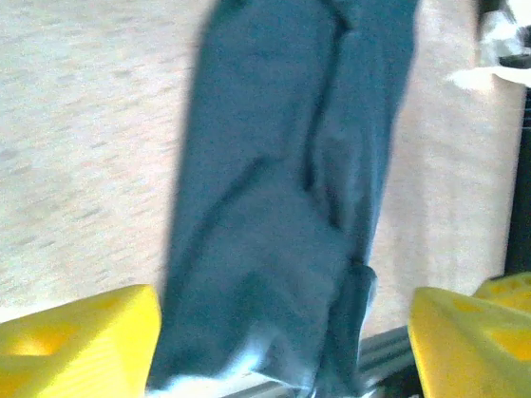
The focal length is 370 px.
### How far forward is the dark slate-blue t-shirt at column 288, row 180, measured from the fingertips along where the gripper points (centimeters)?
18.0 centimeters.

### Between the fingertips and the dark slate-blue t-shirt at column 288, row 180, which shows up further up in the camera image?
The dark slate-blue t-shirt at column 288, row 180.

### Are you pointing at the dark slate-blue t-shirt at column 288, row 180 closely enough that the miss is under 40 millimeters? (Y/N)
N.

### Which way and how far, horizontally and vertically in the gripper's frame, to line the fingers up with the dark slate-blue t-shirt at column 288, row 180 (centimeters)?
Right 0.3 centimeters and down 6.2 centimeters.

